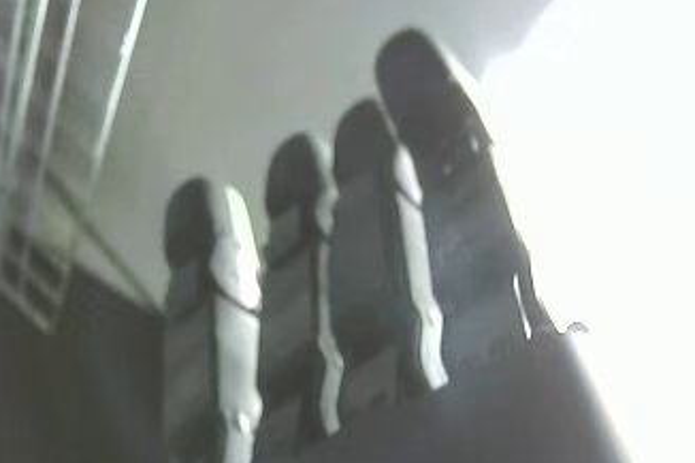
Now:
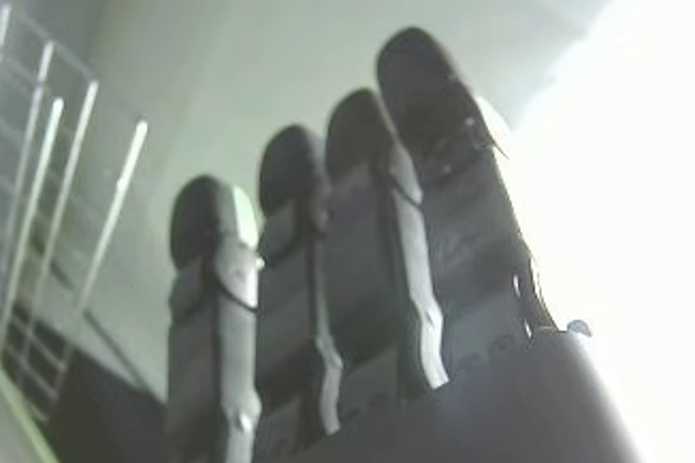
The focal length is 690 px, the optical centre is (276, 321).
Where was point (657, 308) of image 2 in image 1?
[694, 199]
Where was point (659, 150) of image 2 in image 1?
out of view
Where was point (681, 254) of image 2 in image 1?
out of view
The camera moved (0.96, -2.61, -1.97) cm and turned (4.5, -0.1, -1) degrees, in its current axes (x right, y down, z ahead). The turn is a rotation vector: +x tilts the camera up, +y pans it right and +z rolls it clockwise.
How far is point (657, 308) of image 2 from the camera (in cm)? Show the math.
Match in image 1: (694, 199)
Lens distortion: small
With the camera's turn undone = (694, 199) rotated by (-4.5, 0.1, 1) degrees = (693, 261)
Shift in y = 261 - 308 = -47 px
Pixels from centre = 261 - 321 = -60 px
Depth = (focal length * move down - pixels from centre * move ahead) / shift = (690 * (-2.61) - (-60) * (-1.97)) / (-47) = (-1800.9 - 118.2) / (-47) = -1919.1 / (-47) = 40.8 cm
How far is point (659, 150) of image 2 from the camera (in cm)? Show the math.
Match in image 1: out of view, so can't triangulate
Estimated depth ≈ 36.9 cm
